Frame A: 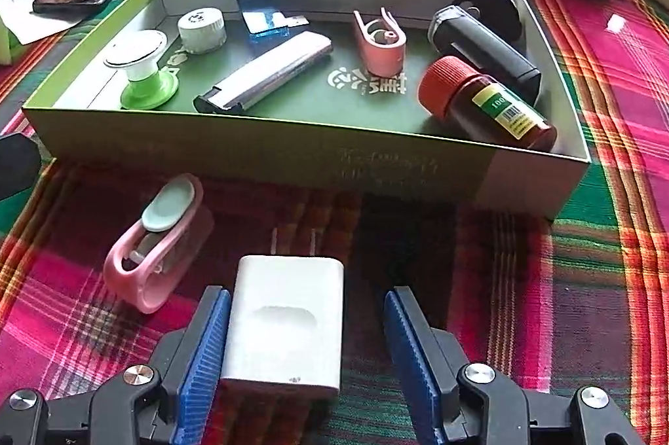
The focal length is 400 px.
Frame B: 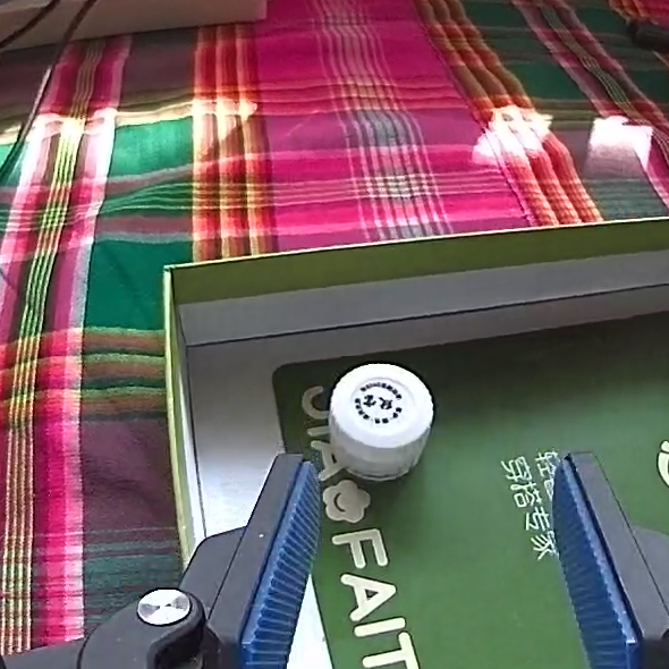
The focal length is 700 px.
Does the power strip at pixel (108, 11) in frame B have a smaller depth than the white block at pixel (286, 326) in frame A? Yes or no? No.
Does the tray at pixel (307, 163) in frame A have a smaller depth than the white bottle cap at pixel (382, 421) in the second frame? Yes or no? Yes.
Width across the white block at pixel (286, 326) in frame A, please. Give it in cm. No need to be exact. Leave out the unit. 3
